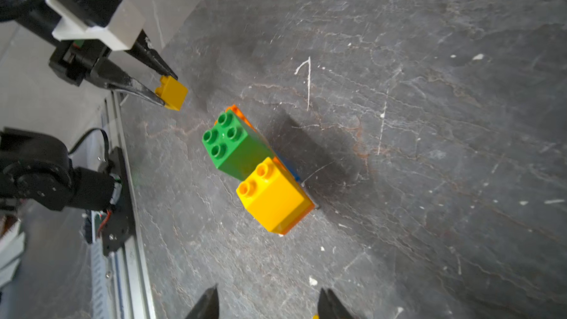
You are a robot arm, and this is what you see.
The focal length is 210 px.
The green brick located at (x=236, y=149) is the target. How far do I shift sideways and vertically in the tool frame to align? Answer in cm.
2.5 centimetres left and 3.9 centimetres up.

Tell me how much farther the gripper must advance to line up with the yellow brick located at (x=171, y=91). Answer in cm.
23.8 centimetres.

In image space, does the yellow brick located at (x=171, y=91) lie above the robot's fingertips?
Yes.

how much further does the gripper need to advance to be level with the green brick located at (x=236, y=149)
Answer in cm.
7.5 centimetres.

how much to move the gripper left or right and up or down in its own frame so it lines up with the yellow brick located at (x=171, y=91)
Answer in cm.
13.5 centimetres left and 5.6 centimetres up.

